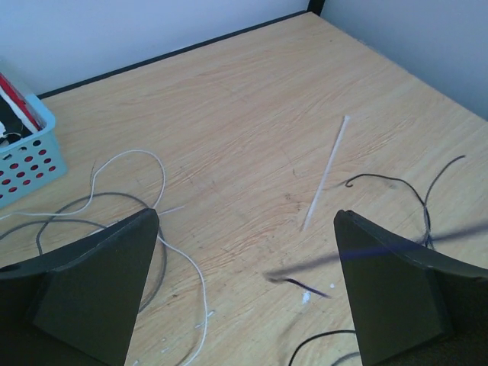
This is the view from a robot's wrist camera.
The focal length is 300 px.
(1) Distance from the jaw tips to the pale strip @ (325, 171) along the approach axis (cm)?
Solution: 21.2
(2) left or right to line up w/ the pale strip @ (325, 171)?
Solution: right
